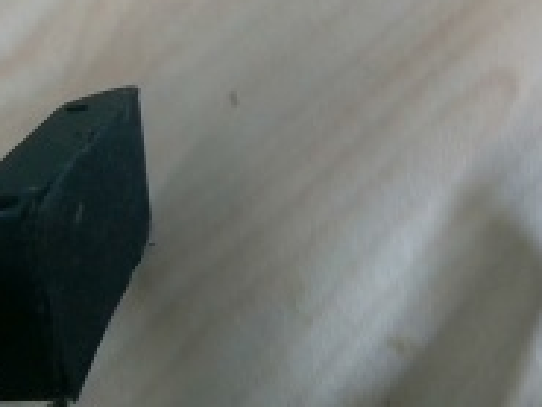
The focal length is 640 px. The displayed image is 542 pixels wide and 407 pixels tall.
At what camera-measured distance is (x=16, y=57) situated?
11.5 cm

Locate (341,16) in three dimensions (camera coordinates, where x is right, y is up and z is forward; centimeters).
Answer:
(1.4, 3.6, 12.0)

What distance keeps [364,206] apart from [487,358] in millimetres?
32

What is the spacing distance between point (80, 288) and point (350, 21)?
73 mm

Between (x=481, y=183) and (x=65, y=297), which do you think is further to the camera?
(x=481, y=183)

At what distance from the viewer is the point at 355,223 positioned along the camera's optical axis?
0.358 ft

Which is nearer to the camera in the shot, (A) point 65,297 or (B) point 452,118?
(A) point 65,297

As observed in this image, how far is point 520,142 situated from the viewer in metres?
0.114

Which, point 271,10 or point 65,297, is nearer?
point 65,297

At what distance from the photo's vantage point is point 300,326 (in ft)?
0.343

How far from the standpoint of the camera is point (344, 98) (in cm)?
11.6

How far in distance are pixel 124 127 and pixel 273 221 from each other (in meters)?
0.032

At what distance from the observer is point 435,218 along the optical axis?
110 millimetres

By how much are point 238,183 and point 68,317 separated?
0.044m

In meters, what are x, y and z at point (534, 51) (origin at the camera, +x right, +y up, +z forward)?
(0.052, 0.030, 0.120)

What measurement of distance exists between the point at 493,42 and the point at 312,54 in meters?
0.036

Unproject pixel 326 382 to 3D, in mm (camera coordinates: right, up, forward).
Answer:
(9, -28, 102)

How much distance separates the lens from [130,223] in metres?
0.091

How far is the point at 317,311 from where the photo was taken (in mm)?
105

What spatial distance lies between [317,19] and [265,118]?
2.3cm

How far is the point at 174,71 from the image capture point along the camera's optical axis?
4.56 inches
